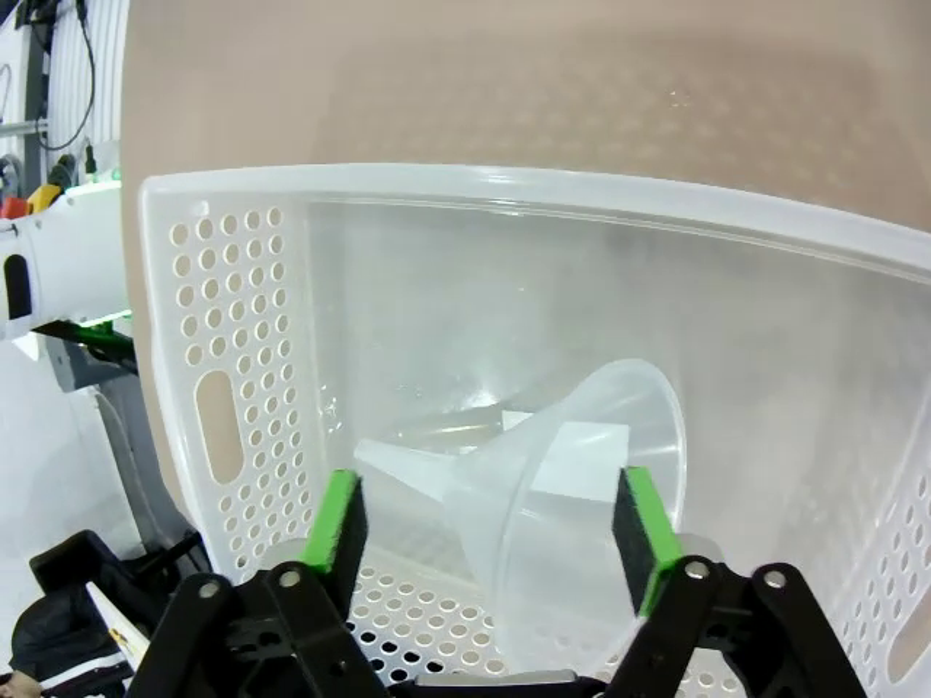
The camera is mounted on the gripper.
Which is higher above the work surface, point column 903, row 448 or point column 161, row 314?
Point column 161, row 314.

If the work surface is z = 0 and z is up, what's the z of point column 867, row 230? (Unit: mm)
73 millimetres.

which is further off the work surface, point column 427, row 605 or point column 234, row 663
Point column 234, row 663.

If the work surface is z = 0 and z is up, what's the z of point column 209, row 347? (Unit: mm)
56 millimetres.

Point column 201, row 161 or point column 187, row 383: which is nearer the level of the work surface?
Point column 201, row 161.

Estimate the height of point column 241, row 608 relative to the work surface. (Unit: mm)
132 millimetres.

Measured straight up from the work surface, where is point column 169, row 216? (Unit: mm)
69 millimetres.

